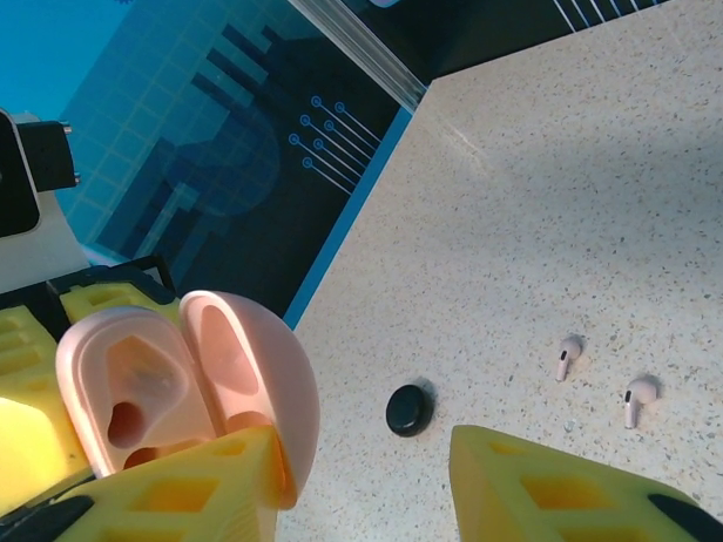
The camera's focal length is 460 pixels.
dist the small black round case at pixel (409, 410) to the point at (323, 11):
622 millimeters
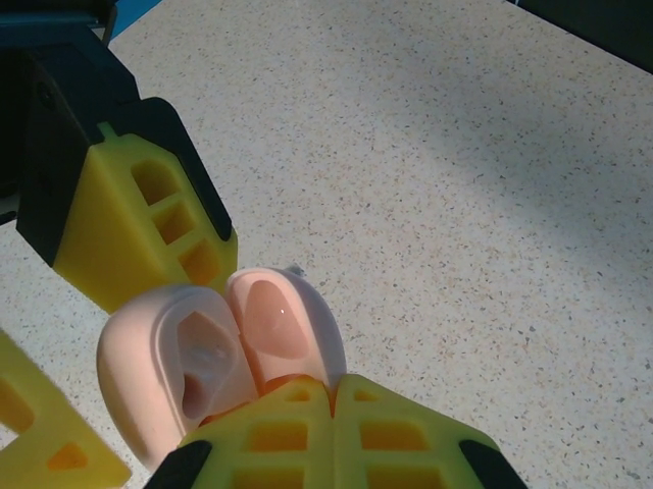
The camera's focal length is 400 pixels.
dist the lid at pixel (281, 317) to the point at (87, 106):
61 millimeters
